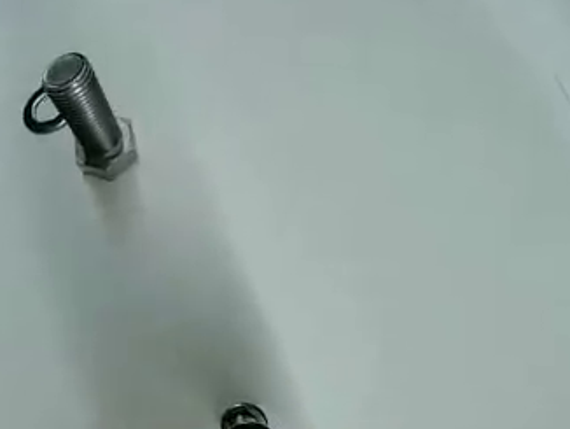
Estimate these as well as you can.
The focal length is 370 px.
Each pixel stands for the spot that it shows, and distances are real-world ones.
How much is the distance from the spot at (88,275) to the spot at (55,175)? Tell me briefly.
=> Roughly 2 inches.
What distance is there between the spot at (62,216) and the spot at (319,76)? Tell me briefly.
=> It's about 6 inches.
Camera-to-spot at (319,76) range? Tell me briefly.
=> It's roughly 8 inches from the lens.
